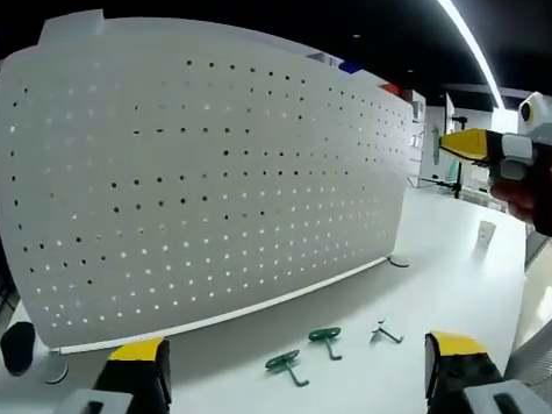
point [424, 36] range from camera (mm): 2322
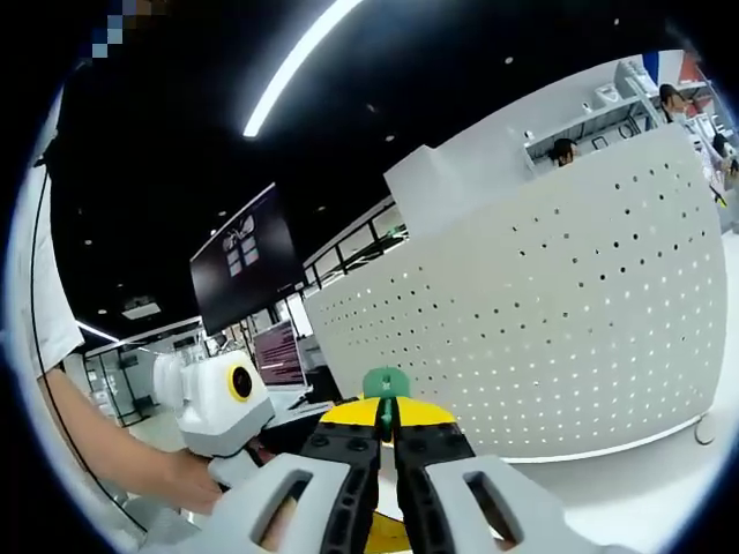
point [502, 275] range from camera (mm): 245
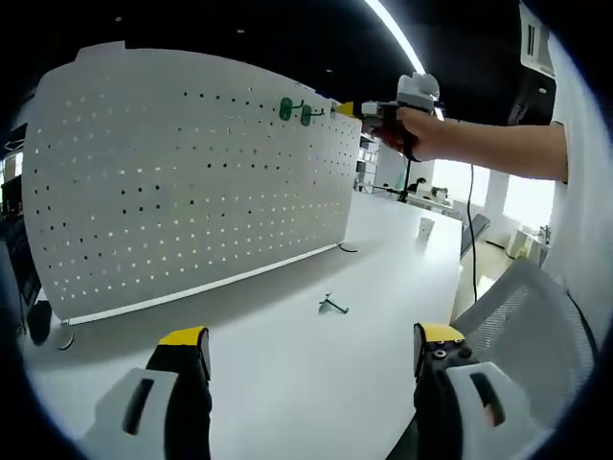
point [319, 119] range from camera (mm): 375
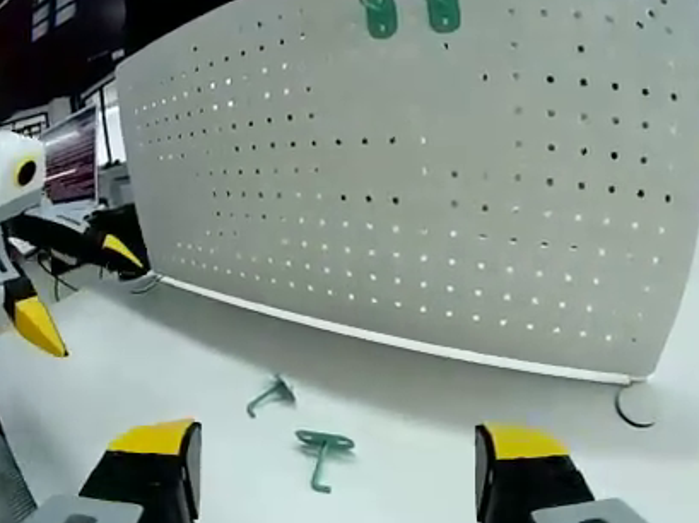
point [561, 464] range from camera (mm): 68
